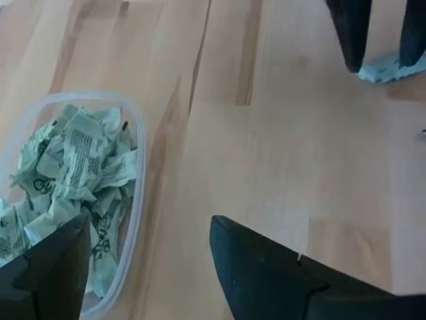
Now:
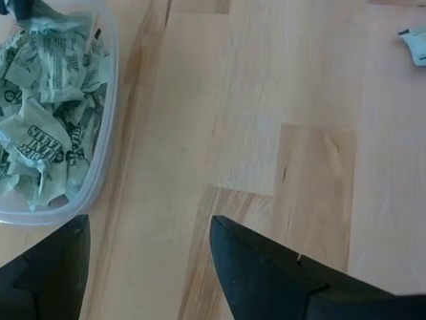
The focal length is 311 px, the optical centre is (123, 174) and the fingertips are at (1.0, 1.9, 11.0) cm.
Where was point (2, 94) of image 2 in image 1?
[32, 182]
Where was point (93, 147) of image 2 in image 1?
[119, 236]
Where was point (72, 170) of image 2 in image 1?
[97, 264]
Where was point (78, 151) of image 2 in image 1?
[104, 242]
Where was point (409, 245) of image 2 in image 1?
out of view
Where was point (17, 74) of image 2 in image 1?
[47, 166]
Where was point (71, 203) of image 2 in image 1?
[103, 300]
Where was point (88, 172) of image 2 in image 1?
[120, 260]
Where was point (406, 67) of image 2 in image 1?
out of view
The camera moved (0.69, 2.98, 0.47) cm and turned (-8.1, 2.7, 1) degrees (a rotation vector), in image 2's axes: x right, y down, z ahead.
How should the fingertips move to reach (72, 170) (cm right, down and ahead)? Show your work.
Match in image 1: (97, 264)
Lens distortion: small
Without the rotation = (97, 264) rotated by (8.1, -2.7, -1) degrees = (84, 219)
Disparity in y = 219 − 170 = 49 px
Pixels from centre = 219 − 174 = 45 px
Depth = (focal length × move down − pixels from centre × move ahead) / disparity = (311 × 2.98 − 45 × 0.47) / 49 = (926.78 − 21.15) / 49 = 905.63 / 49 = 18.5 cm
Right of the camera = (x − centre x) × depth / focal length = (72 − 123) × 18.5 / 311 = -3.0 cm
Down from the camera = (y − centre y) × depth / focal length = (170 − 174) × 18.5 / 311 = -0.2 cm
From the fingertips = (right, down, depth) − fingertips = (-3.0, -0.2, 18.5) − (1.0, 1.9, 11.0) = (-4.0, -2.1, 7.5) cm
Is that point where the fingertips would close? no
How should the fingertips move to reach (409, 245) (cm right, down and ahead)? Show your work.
Match in image 1: out of view, so can't triangulate
Depth by eye ≈ 16.9 cm
Right of the camera ≈ 15.8 cm
Down from the camera ≈ 3.9 cm
From the fingertips = (right, down, depth) − fingertips = (15.8, 3.9, 16.9) − (1.0, 1.9, 11.0) = (14.8, 2.0, 5.9) cm
Is that point where the fingertips would close? no
